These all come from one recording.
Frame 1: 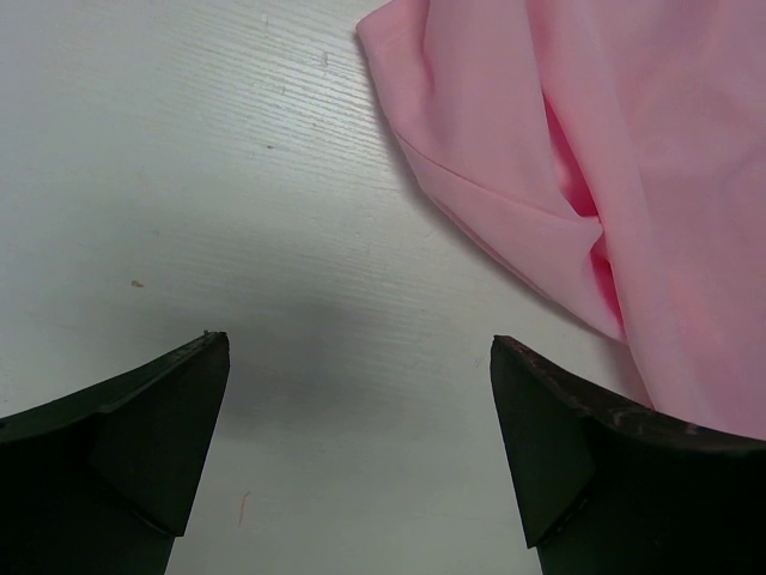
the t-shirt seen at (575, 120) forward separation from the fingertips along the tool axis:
5.3 inches
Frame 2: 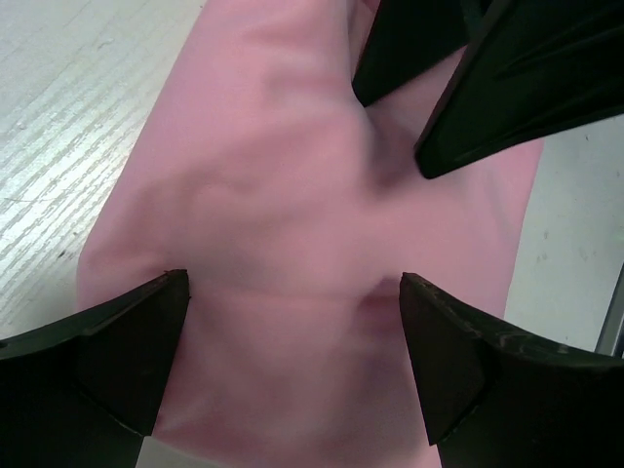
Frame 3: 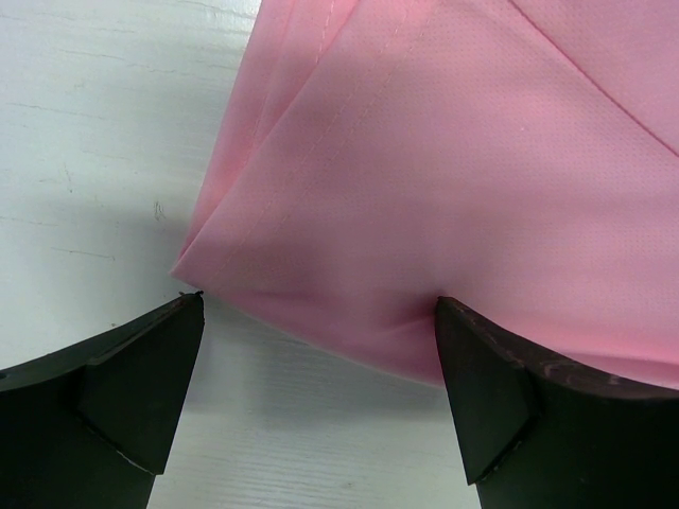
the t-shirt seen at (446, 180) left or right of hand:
right
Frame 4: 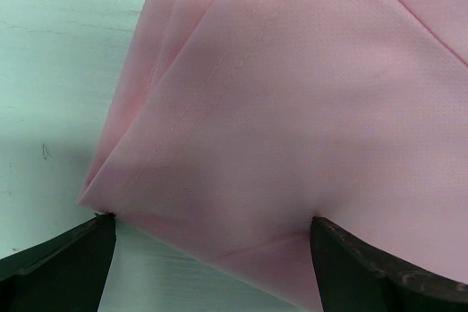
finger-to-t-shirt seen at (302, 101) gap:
2.4 inches
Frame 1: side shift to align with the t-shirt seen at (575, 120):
4.2 inches right
